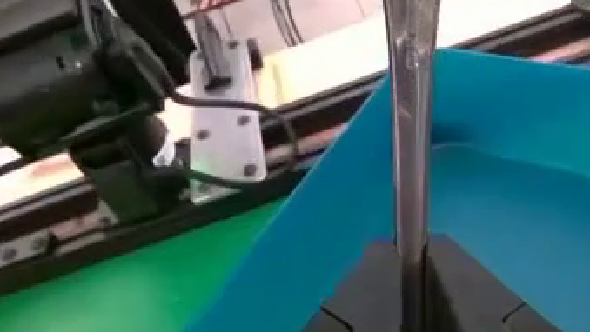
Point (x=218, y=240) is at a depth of 36.0 cm.
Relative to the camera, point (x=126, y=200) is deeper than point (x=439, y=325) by 28.3 cm.
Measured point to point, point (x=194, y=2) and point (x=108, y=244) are 229.7 cm apart.
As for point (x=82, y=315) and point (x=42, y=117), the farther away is point (x=82, y=315).
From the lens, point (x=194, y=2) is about 251.2 cm away.
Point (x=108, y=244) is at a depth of 37.1 cm.
